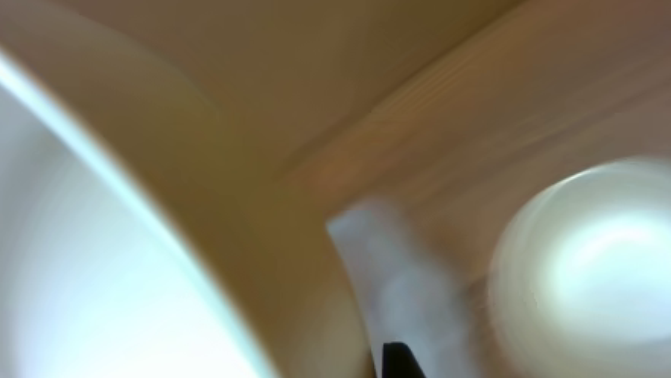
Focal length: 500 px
Operator: What's the camera's distance to pixel (x=475, y=38)?
A: 54.1 cm
B: 78.3 cm
Robot: A
Operator: Hey, which is nearer the camera, pixel (x=661, y=128) or pixel (x=399, y=90)?
A: pixel (x=661, y=128)
B: pixel (x=399, y=90)
Robot: A
Operator: which of pixel (x=473, y=340) and pixel (x=239, y=51) does the camera see from farther away
A: pixel (x=473, y=340)
B: pixel (x=239, y=51)
Robot: B
